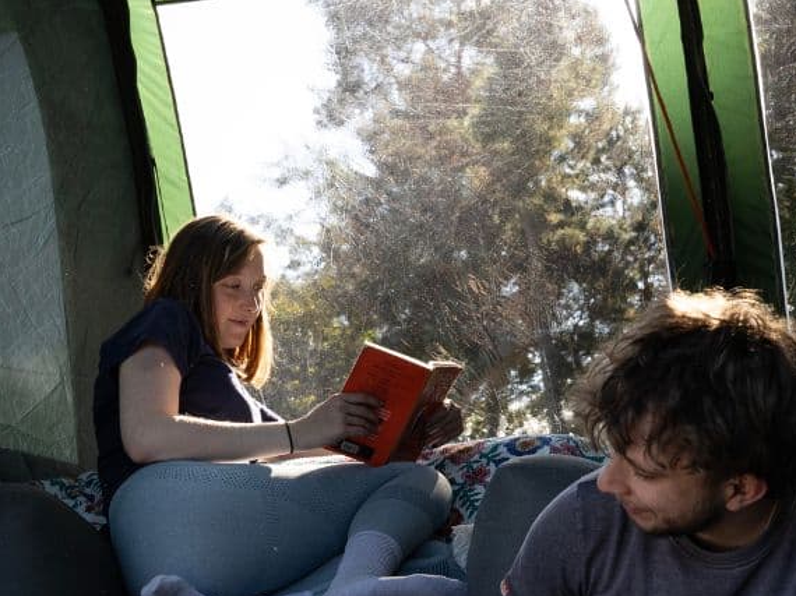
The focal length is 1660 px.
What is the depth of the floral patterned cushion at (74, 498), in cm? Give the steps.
Opposite edges: (41, 480), (105, 526)
Real size ≈ 18.0 cm
Size in pixels = √((105 − 41)² + (526 − 480)²) = 79 px
Depth = focal length × real size / size in pixels = 1660 × 18.0 / 79 = 378.2 cm
